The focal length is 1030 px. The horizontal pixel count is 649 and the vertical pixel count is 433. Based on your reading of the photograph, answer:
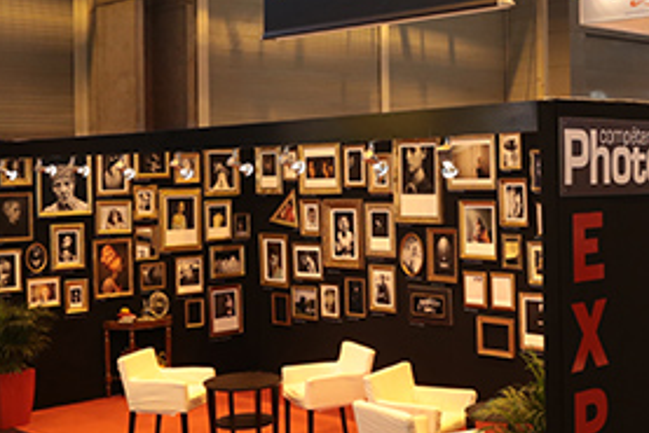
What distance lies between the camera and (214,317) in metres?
9.54

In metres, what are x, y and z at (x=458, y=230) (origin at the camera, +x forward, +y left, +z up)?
(7.86, -1.03, -0.11)

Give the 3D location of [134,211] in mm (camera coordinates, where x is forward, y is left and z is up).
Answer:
(9450, 1670, 47)

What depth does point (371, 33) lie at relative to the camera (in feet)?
63.8

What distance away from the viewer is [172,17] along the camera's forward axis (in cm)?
1219

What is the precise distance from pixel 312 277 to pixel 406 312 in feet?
3.54

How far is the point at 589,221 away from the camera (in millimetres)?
4591

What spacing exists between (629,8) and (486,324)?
7.34 m

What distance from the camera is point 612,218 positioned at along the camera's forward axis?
15.5 feet

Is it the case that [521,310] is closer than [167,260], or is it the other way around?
[521,310]

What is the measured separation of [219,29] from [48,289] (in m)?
8.92

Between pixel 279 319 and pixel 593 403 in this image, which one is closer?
pixel 593 403

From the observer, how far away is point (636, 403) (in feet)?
16.0

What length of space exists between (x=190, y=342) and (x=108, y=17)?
187 inches

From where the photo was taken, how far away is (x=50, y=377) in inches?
356

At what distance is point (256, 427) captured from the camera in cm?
696

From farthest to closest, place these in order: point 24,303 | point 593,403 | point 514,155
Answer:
point 24,303 → point 514,155 → point 593,403

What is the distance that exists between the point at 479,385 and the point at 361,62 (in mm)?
12002

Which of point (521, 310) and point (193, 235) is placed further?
point (193, 235)

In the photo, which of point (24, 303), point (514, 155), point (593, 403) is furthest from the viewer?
point (24, 303)

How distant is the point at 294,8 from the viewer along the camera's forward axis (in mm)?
5080

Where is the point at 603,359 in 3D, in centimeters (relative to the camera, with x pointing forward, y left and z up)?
(469, -129, -66)

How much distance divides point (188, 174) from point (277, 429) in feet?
9.95
